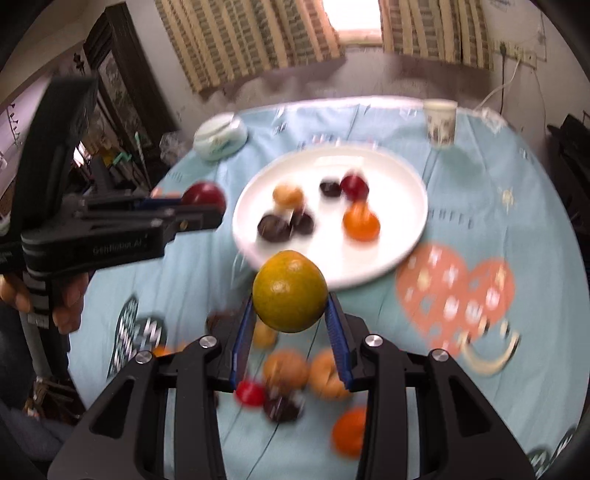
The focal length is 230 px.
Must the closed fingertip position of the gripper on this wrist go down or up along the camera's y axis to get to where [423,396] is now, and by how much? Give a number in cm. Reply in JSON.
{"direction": "down", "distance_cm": 1.7}

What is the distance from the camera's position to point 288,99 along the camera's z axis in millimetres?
1035

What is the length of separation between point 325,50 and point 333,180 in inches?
32.64

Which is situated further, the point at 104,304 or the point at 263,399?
the point at 104,304

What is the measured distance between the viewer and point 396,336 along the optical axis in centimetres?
18.6

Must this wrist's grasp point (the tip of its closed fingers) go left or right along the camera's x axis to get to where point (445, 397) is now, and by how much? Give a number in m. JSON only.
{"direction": "right", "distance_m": 0.043}

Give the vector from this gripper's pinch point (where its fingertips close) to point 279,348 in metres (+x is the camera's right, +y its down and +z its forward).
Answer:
(-0.014, 0.071, 0.082)

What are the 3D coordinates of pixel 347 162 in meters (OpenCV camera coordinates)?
(0.090, -0.127, 0.342)

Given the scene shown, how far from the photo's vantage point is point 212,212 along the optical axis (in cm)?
16.3

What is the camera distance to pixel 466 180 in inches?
10.49

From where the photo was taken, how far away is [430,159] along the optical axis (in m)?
0.315

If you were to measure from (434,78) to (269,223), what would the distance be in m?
1.017

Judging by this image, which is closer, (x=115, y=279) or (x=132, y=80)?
(x=115, y=279)

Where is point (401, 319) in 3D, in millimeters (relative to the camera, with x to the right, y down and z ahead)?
(107, 76, 194)

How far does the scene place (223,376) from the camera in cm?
6.1

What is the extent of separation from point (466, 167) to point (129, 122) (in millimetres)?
1954

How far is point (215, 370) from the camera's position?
6.3 centimetres

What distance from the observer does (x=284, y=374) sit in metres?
0.167

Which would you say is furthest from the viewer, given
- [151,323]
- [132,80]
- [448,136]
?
[132,80]

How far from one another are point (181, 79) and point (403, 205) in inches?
61.02

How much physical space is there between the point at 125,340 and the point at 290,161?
39.6 cm

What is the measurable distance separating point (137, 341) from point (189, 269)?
140 mm

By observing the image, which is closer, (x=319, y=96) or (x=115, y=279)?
(x=115, y=279)

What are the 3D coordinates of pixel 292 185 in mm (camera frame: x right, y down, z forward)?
(1, -77, 307)

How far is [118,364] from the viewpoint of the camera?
0.231 metres

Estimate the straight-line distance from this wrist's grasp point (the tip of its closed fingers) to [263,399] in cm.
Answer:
11.6

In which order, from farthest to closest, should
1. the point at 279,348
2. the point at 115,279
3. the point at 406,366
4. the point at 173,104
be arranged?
the point at 173,104
the point at 115,279
the point at 279,348
the point at 406,366
